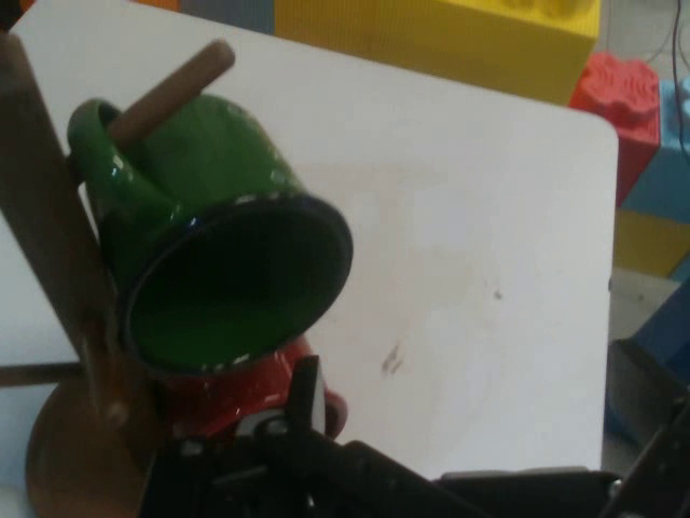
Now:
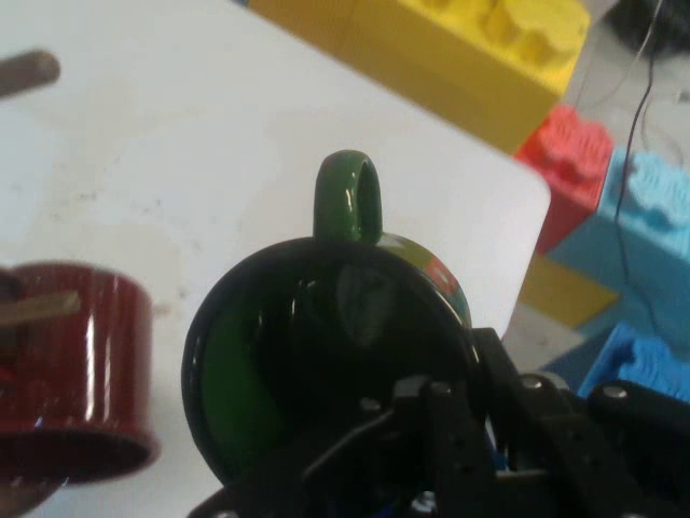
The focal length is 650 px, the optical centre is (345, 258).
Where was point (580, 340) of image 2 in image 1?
[675, 286]
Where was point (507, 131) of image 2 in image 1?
[549, 90]
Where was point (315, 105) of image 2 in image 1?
[365, 104]
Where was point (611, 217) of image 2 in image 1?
[677, 149]
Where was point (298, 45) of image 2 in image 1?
[335, 55]
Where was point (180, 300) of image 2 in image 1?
hidden
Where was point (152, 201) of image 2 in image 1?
hidden
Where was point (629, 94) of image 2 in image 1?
[656, 32]
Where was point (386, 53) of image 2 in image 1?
[412, 48]
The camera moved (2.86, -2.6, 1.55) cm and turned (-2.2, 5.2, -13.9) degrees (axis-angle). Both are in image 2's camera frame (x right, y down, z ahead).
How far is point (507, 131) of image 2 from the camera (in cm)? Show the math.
Match in image 1: (549, 90)
Lens distortion: small
Without the rotation = (549, 90) rotated by (2.2, -5.2, 13.9) degrees = (524, 114)
Disparity in x = 524 - 507 = 17 px
Pixels from centre = 524 - 345 = 179 px
Depth = (focal length * move right - pixels from centre * move ahead) / disparity = (650 * 2.86 - 179 * 1.55) / 17 = (1859 - 277.45) / 17 = 1581.55 / 17 = 93.0 cm
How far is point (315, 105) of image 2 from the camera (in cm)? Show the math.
Match in image 1: (365, 104)
Lens distortion: small
Without the rotation = (365, 104) rotated by (2.2, -5.2, 13.9) degrees = (346, 80)
Disparity in x = 346 - 315 = 31 px
Pixels from centre = 346 - 345 = 1 px
Depth = (focal length * move right - pixels from centre * move ahead) / disparity = (650 * 2.86 - 1 * 1.55) / 31 = (1859 - 1.55) / 31 = 1857.45 / 31 = 59.9 cm
